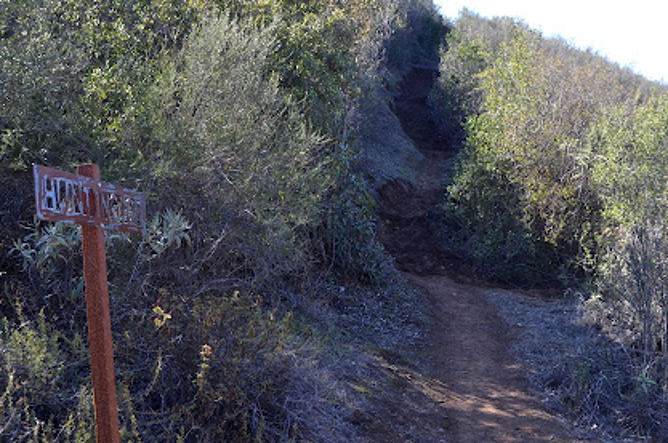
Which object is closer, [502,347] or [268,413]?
[268,413]

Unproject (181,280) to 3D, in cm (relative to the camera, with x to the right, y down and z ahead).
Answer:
(-117, 46, 563)

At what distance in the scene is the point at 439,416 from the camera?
251 inches

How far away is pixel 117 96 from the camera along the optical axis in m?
6.40

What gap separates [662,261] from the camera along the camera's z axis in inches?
260

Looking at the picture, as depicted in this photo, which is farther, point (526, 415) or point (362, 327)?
point (362, 327)

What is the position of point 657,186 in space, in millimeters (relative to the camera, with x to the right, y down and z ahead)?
(4276, -463, 8960)

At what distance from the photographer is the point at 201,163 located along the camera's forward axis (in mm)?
6535

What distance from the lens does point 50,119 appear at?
545 centimetres

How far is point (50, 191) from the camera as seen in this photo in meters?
2.52

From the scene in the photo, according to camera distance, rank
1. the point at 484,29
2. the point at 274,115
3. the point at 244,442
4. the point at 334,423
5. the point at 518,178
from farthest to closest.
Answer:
the point at 484,29 > the point at 518,178 > the point at 274,115 > the point at 334,423 > the point at 244,442

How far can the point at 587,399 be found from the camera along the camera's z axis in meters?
6.61

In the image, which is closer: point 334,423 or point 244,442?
point 244,442

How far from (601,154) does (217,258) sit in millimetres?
7962

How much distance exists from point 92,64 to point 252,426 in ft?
12.8

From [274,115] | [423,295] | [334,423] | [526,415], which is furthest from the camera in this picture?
[423,295]

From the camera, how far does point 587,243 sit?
40.4ft

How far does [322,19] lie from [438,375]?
5.05 meters

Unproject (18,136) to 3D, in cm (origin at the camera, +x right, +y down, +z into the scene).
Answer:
(-226, -62, 531)

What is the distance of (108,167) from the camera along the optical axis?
19.4 ft

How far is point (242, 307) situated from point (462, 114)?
19386mm

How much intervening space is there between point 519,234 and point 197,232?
8608mm

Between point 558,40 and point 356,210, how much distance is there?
2354cm
